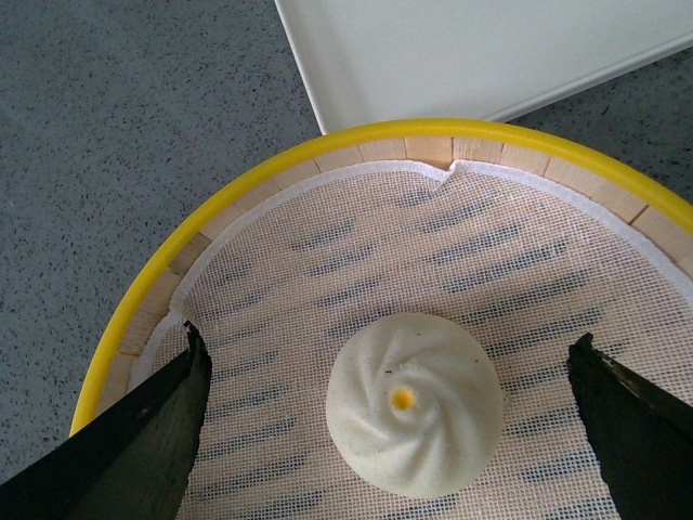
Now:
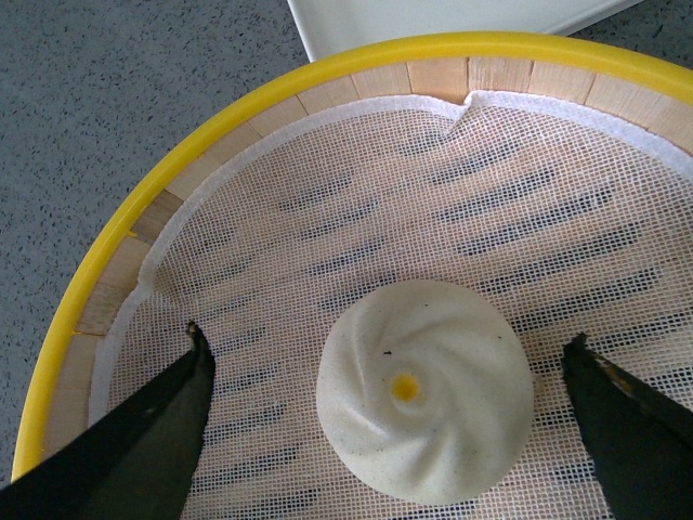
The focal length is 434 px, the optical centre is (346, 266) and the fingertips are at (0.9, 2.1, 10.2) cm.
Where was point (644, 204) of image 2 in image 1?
[591, 255]
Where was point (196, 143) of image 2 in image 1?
[228, 195]
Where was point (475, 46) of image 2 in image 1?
[459, 129]
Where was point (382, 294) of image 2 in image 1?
[383, 324]
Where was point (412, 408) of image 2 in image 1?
[408, 416]
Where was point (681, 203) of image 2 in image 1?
[618, 255]
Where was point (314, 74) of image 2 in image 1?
[329, 143]
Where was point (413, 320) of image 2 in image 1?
[408, 345]
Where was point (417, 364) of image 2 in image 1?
[412, 381]
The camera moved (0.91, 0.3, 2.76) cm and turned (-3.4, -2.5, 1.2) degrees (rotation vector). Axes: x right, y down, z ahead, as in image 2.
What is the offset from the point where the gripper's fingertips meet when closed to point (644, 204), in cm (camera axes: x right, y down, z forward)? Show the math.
Same point in image 1: (591, 255)
Lens distortion: small
With the camera's turn undone = (591, 255) rotated by (3.4, 2.5, -1.2) degrees = (617, 223)
Shift in x = 617 - 644 = -27 px
Pixels from centre = 617 - 346 = 271 px
Depth = (focal length * move right - pixels from centre * move ahead) / shift = (434 * 0.91 - 271 * 2.76) / (-27) = (394.94 - 747.96) / (-27) = -353.02 / (-27) = 13.1 cm
Right of the camera = (x - centre x) * depth / focal length = (644 - 346) * 13.1 / 434 = 9.0 cm
Down from the camera = (y - centre y) * depth / focal length = (204 - 266) * 13.1 / 434 = -1.9 cm
From the fingertips = (right, down, depth) - fingertips = (9.0, -1.9, 13.1) - (0.9, 2.1, 10.2) = (8.1, -4.0, 2.9) cm
If I closed now, would that point be between the fingertips? no
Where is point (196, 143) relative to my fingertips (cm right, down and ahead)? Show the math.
Same point in image 1: (228, 195)
Lens distortion: small
With the camera's turn undone = (228, 195) rotated by (3.4, 2.5, -1.2) degrees = (245, 171)
Shift in x = 245 - 196 = 49 px
Pixels from centre = 245 - 346 = -101 px
Depth = (focal length * move right - pixels from centre * move ahead) / shift = (434 * 0.91 - (-101) * 2.76) / 49 = (394.94 - (-278.76)) / 49 = 673.7 / 49 = 13.7 cm
Right of the camera = (x - centre x) * depth / focal length = (196 - 346) * 13.7 / 434 = -4.7 cm
Down from the camera = (y - centre y) * depth / focal length = (143 - 266) * 13.7 / 434 = -3.9 cm
From the fingertips = (right, down, depth) - fingertips = (-4.7, -3.9, 13.7) - (0.9, 2.1, 10.2) = (-5.6, -6.0, 3.5) cm
If I closed now, would that point be between the fingertips? no
